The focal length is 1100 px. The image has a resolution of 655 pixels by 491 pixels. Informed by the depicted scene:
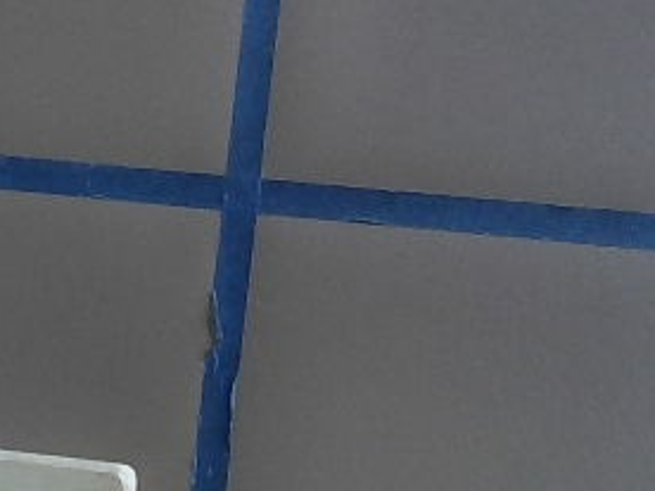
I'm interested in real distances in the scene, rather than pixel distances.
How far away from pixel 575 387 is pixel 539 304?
25 millimetres

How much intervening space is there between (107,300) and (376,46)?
10.6cm

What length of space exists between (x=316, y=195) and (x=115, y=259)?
2.41 inches

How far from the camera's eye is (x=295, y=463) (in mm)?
308

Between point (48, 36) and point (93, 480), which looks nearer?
point (93, 480)

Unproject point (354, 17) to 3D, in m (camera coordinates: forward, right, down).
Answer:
(0.317, 0.008, -0.065)

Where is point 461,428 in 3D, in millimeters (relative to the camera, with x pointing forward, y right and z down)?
(307, 37, 51)

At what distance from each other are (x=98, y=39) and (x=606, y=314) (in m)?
0.165

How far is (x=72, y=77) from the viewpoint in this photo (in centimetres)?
32.0

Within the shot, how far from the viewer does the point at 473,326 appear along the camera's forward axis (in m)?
0.309

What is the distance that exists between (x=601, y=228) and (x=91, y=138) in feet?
0.485

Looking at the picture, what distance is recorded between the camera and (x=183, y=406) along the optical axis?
0.311 meters

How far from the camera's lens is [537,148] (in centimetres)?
31.2

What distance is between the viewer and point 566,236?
0.309 m

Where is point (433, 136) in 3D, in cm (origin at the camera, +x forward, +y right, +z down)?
(31.3, 3.0, -3.1)

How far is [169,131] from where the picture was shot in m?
0.317

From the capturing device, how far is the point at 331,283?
1.022ft

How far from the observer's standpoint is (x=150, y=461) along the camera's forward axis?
310 millimetres

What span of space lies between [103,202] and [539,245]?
125 mm

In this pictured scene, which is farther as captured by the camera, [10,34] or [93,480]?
[10,34]
